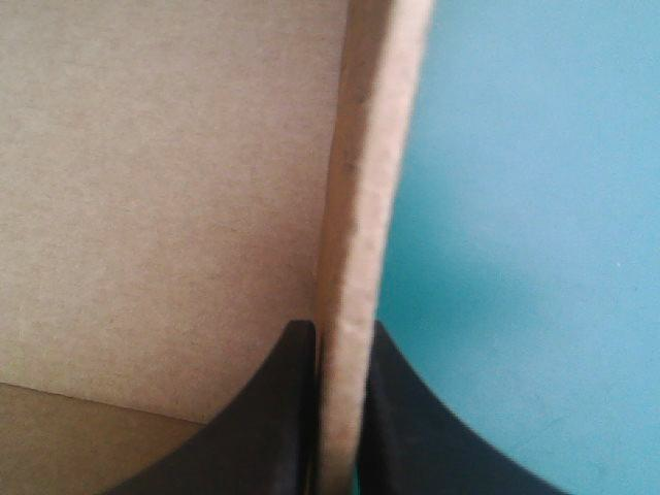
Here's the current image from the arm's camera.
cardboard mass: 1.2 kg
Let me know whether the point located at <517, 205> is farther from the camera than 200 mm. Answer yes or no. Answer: No
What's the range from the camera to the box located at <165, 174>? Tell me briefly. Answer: Maybe 172 mm.
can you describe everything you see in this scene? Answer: a brown cardboard surface, which looks like part of an open box, fills the left side, with its edge running from top to bottom near the middle. a smooth blue-teal surface covers the right side. dark gripper fingers show at the bottom, on either side of the cardboard edge.
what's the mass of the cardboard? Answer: the cardboard's mass is 1.2 kg.
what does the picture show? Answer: it's a close-up of dark gripper fingers around the edge of some brown cardboard, with a plain blue-teal surface next to it.
